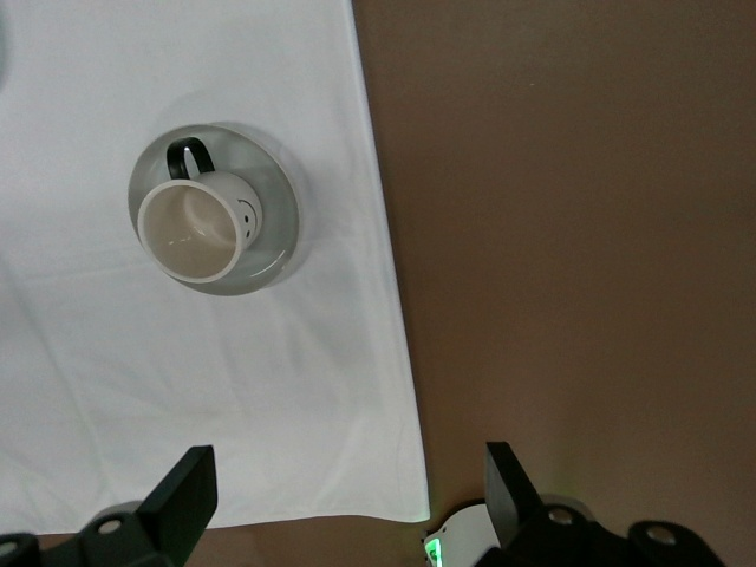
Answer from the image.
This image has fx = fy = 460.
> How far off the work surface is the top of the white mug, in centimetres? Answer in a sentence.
Its top is 8.9 centimetres up.
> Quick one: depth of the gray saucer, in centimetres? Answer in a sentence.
Its depth is about 49.6 centimetres.
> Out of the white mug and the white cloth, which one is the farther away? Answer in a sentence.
The white cloth is the more distant one.
